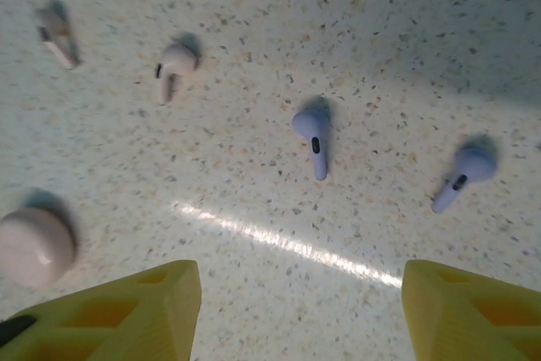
Input: In a mirrored copy of this image, which would be further right, the pale pink earbuds located at [174, 62] or the purple earbuds located at [314, 136]?
1) the pale pink earbuds
2) the purple earbuds
Output: 1) the pale pink earbuds
Input: If the pale pink earbuds located at [174, 62] started tipping sideways toward the purple earbuds located at [314, 136], which side of the pale pink earbuds located at [174, 62], right or left as the camera sees it, would need a brace?
1) right
2) left
Output: 1) right
Input: With 12 o'clock as straight ahead, which is closer to the direction of the pink case located at [32, 246] for a viewer at the camera looking where it looks: 3 o'clock or 9 o'clock?
1) 9 o'clock
2) 3 o'clock
Output: 1) 9 o'clock
Input: To get the pink case located at [32, 246] out of the picture by the longest sideways route, do I slide it left or right?
1) right
2) left
Output: 1) right
